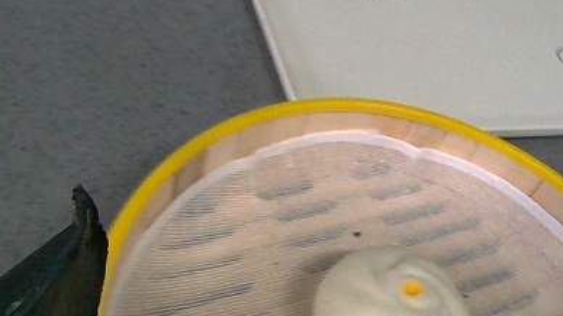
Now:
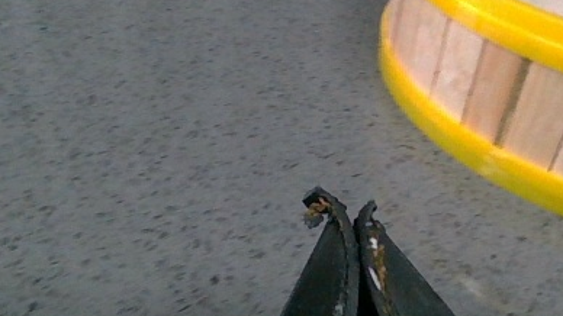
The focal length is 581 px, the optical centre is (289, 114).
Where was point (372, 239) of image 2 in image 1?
on the gripper
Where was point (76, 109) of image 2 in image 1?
out of view
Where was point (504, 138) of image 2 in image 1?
out of view
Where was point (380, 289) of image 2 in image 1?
on the gripper
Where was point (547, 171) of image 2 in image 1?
out of view
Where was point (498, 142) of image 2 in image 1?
out of view
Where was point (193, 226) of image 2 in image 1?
out of view
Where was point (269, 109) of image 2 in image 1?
out of view
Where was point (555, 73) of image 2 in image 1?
out of view
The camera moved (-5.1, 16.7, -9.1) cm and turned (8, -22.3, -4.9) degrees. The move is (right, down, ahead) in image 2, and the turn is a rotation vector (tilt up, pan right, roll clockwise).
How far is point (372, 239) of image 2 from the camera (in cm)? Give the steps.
Match in image 1: it moves with the camera, so can't triangulate
Estimated depth ≈ 8.9 cm
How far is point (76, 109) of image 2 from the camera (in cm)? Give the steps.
Match in image 1: out of view, so can't triangulate
Estimated depth ≈ 23.4 cm
